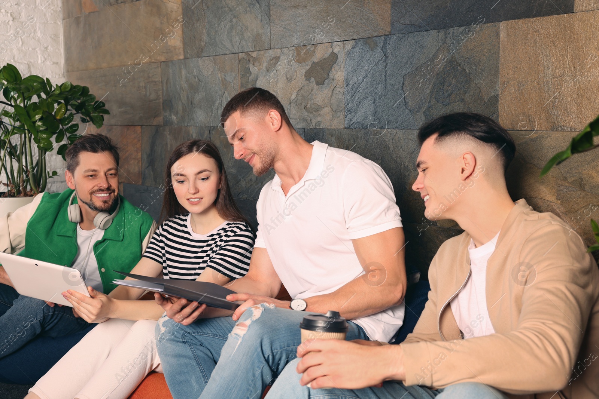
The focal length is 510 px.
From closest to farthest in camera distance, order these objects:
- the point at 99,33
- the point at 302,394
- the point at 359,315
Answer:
the point at 302,394 → the point at 359,315 → the point at 99,33

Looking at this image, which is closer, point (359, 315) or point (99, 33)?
point (359, 315)

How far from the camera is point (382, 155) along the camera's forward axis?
7.32 feet

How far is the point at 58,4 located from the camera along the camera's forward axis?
13.0ft

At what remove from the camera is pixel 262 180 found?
2.75m

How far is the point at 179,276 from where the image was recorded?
6.59 ft

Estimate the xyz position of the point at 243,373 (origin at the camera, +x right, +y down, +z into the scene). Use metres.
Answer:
(-0.15, 0.45, 1.31)

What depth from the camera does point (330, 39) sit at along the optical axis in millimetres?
2387

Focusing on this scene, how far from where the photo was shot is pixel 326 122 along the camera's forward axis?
2.44 metres

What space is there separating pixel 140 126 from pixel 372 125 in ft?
6.11

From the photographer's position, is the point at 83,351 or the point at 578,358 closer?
the point at 578,358

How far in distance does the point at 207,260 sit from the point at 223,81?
1313 mm

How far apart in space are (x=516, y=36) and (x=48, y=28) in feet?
11.6

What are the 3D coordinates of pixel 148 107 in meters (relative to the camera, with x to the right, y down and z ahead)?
(-1.01, -0.62, 3.39)

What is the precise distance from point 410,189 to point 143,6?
7.44 ft

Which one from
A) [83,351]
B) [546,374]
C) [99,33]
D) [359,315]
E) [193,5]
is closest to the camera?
[546,374]

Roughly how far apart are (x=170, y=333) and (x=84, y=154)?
1018 mm

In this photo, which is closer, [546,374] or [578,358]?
[546,374]

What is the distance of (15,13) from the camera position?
3.66 m

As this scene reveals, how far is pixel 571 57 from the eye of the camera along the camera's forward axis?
163 centimetres

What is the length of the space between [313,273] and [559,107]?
0.98 meters

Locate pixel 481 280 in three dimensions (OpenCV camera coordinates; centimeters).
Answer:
(49, 22, 136)

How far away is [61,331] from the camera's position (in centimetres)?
201
